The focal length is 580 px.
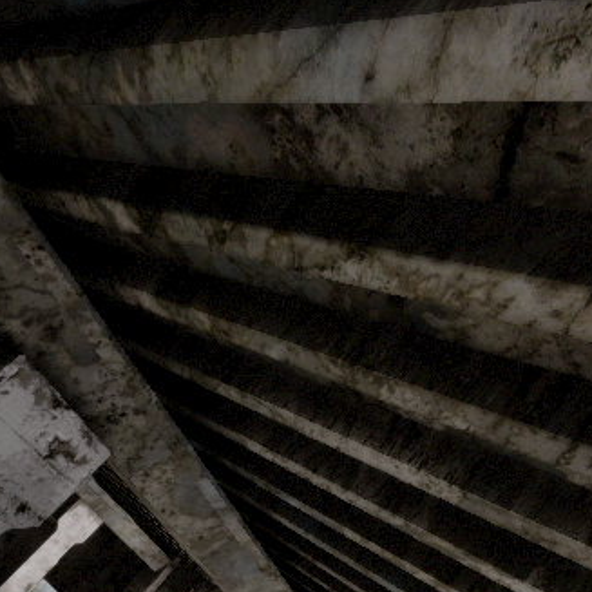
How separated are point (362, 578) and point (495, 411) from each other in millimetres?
2861

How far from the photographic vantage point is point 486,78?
3.61ft

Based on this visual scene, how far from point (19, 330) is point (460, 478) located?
7.05 feet

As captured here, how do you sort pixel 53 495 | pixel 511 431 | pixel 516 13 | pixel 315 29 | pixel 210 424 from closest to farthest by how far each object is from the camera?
pixel 516 13 < pixel 315 29 < pixel 511 431 < pixel 53 495 < pixel 210 424

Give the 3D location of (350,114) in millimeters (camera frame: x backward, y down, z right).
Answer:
(-1570, -439, 135)

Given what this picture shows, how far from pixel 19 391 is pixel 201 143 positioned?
156 cm

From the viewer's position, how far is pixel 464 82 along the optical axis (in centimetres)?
113

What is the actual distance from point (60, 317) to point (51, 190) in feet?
1.97

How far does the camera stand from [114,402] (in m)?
3.21

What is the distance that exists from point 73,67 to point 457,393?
5.12ft

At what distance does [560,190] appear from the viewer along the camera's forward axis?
1.32m

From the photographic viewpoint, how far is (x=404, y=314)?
1922 millimetres

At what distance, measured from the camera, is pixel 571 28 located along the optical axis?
0.97 metres

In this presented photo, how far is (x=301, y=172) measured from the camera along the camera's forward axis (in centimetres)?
182

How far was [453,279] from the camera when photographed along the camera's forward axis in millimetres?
1443

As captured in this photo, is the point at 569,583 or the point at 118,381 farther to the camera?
the point at 118,381

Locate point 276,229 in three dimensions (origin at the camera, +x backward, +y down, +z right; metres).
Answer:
(-1.78, -0.18, -0.06)

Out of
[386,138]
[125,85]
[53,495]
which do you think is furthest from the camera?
[53,495]

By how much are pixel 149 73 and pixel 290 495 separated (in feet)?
8.53

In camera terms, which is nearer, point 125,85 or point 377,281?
point 377,281

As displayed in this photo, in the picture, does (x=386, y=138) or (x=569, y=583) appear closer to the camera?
(x=386, y=138)

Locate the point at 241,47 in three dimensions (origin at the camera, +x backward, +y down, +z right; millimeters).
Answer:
(-1430, -544, -126)

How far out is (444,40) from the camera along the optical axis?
111cm
